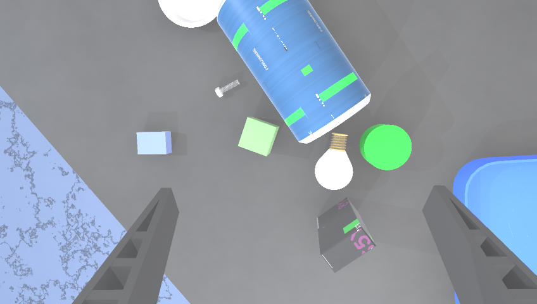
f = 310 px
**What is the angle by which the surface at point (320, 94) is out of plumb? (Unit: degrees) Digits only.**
90

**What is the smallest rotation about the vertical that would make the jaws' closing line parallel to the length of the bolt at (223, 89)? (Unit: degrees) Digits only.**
26

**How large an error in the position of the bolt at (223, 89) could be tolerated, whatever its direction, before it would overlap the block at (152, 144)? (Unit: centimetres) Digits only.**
5.9

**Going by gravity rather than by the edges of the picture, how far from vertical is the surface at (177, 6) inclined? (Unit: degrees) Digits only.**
89

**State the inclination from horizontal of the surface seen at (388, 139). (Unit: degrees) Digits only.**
0

